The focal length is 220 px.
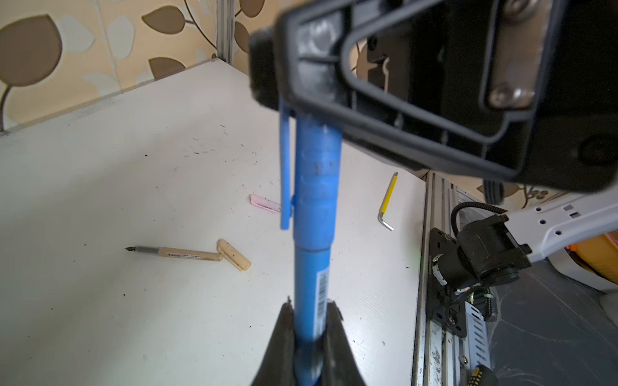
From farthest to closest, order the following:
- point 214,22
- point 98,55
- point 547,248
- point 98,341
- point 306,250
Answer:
point 214,22, point 98,55, point 547,248, point 98,341, point 306,250

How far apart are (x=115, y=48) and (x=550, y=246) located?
80.2 centimetres

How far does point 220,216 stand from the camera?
1.184 feet

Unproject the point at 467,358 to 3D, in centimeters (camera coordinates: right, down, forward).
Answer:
(25.7, 25.0, 34.6)

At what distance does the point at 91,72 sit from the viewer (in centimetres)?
42.0

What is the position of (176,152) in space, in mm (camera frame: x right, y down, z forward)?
(-250, -71, 409)

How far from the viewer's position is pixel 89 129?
38.2cm

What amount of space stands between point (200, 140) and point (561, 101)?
0.488 metres

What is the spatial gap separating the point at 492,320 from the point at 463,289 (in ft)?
0.285

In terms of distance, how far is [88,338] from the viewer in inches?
9.20

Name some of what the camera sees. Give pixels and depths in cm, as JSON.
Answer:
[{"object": "table", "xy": [99, 167], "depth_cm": 34.8}]

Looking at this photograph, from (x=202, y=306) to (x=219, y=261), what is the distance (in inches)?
2.26

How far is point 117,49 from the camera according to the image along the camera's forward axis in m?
0.439

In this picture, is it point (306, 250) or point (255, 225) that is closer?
point (306, 250)

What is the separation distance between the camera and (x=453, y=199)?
597 mm

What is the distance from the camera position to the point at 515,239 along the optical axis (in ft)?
0.997

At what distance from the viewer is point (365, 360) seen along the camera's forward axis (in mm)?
304

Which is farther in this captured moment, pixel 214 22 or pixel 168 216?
pixel 214 22
